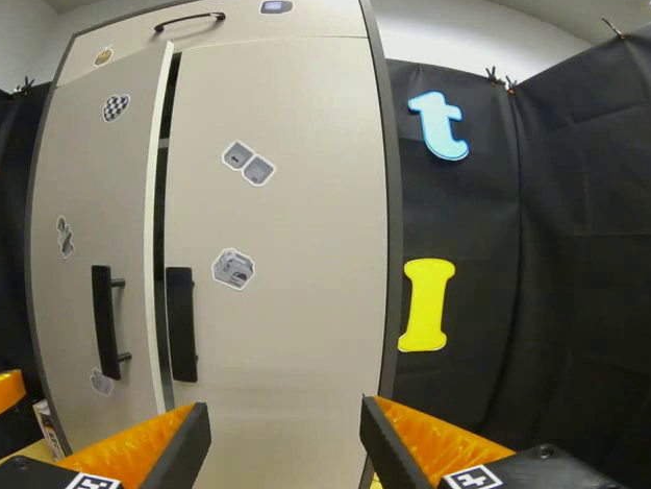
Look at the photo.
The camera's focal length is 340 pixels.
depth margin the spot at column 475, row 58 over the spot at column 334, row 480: 797 millimeters.
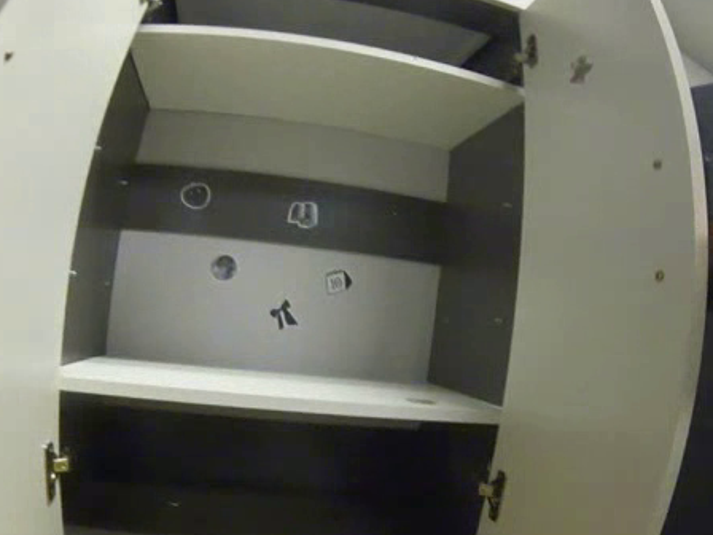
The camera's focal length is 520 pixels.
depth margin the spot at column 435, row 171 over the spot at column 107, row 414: 220 millimeters.
